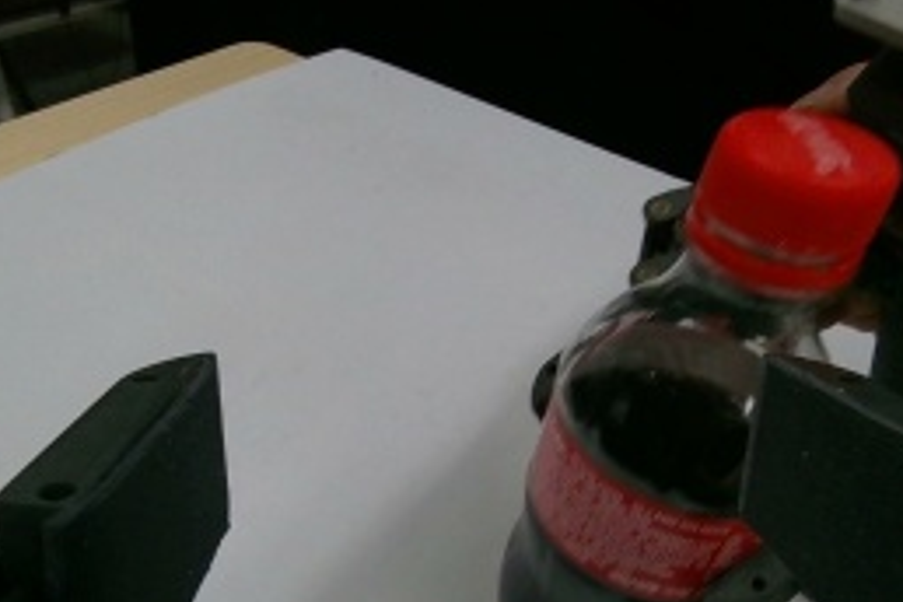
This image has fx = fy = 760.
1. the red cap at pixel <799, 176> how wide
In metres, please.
0.030 m.
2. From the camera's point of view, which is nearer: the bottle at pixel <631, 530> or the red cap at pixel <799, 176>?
The red cap.
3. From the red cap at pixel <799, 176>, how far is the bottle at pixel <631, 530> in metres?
0.075 m.
